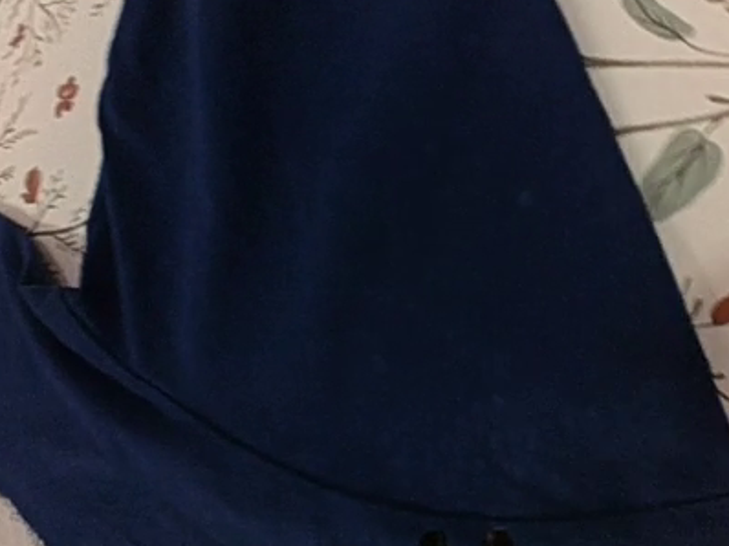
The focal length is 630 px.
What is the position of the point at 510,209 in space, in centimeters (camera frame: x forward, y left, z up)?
(14.0, -3.3, 1.4)

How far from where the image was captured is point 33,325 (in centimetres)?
22.5

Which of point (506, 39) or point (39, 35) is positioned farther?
point (39, 35)

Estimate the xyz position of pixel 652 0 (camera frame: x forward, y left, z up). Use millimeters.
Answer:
(131, -70, 67)

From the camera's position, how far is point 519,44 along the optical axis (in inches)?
5.51

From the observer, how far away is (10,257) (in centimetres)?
23.9

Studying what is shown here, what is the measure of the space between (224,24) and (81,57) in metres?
0.091

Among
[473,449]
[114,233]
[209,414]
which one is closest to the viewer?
[473,449]

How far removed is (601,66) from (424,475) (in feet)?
0.354

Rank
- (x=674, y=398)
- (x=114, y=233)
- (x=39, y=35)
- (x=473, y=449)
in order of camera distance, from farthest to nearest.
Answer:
(x=39, y=35)
(x=114, y=233)
(x=473, y=449)
(x=674, y=398)

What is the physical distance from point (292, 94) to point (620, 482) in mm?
130

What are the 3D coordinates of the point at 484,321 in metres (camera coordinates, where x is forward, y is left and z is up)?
(0.141, -0.027, -0.011)

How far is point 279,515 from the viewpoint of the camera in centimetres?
16.5

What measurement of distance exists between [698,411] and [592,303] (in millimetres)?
34

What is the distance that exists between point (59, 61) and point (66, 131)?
3.8 centimetres

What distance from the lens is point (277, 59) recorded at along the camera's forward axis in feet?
0.563

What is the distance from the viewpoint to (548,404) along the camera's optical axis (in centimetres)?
13.3

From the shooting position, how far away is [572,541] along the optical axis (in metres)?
0.127

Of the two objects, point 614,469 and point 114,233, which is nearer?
point 614,469

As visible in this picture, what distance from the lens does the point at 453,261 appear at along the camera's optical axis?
0.476ft

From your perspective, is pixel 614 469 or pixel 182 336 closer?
pixel 614 469

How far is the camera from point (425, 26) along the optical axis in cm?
15.1

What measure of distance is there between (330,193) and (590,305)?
7.2 centimetres
